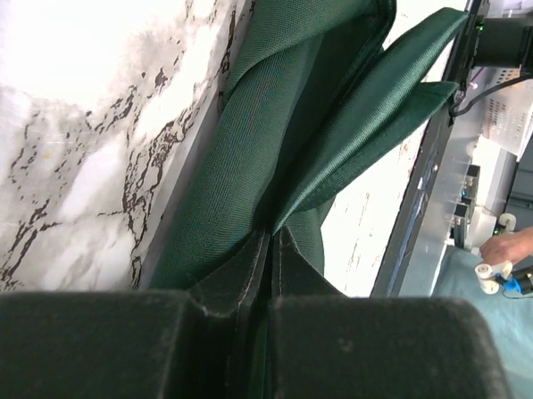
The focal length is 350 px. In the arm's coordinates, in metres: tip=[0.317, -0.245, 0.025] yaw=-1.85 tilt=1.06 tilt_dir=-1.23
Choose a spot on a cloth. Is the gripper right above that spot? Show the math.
Cloth: pixel (320, 103)
Where the gripper would land: (257, 228)
Gap right in the picture ≈ 0.025 m
Gap up in the picture ≈ 0.052 m
Picture right, in the arm's axes = (cos(yaw), sin(yaw)) = (cos(-1.85), sin(-1.85)) = (-0.276, -0.961)
Picture up, in the arm's axes = (-sin(yaw), cos(yaw)) = (0.961, -0.276)
Move = gap right · picture right + gap up · picture up = 0.025 · (-0.276, -0.961) + 0.052 · (0.961, -0.276) = (0.043, -0.038) m
Target = tip + move = (0.317, -0.245) + (0.043, -0.038) = (0.360, -0.283) m
Distance to move = √(0.043² + (-0.038)²) = 0.057 m
Lined up (within 0.02 m)? 0.057 ≥ 0.02, so no
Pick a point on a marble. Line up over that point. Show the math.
Marble: pixel (116, 60)
Where the gripper would land: (257, 228)
Gap right in the picture ≈ -0.056 m
Gap up in the picture ≈ 0.069 m
Picture right, in the arm's axes = (cos(yaw), sin(yaw)) = (cos(-1.85), sin(-1.85)) = (-0.276, -0.961)
Picture up, in the arm's axes = (-sin(yaw), cos(yaw)) = (0.961, -0.276)
Move = gap right · picture right + gap up · picture up = -0.056 · (-0.276, -0.961) + 0.069 · (0.961, -0.276) = (0.082, 0.035) m
Target = tip + move = (0.317, -0.245) + (0.082, 0.035) = (0.399, -0.210) m
Distance to move = √(0.082² + 0.035²) = 0.089 m
Already lined up (within 0.02 m)? 0.089 ≥ 0.02, so no
